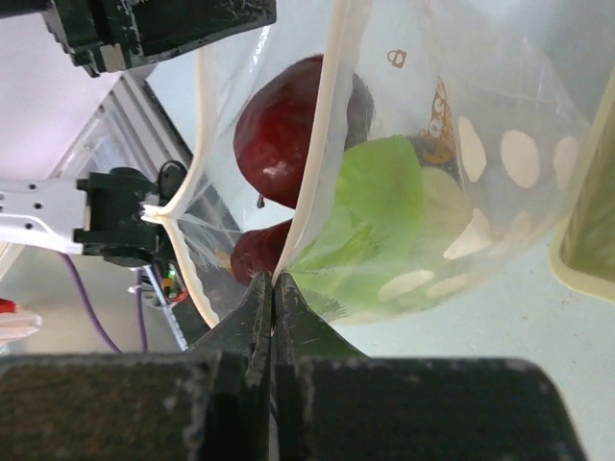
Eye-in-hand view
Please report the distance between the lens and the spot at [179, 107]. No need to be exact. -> approx. 54 cm
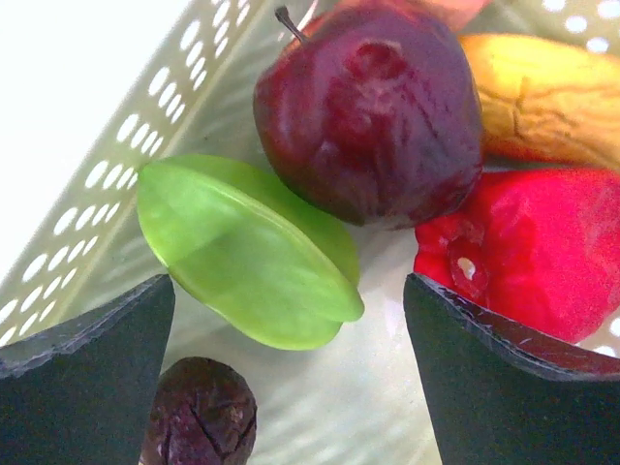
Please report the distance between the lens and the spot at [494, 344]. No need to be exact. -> approx. 9 cm
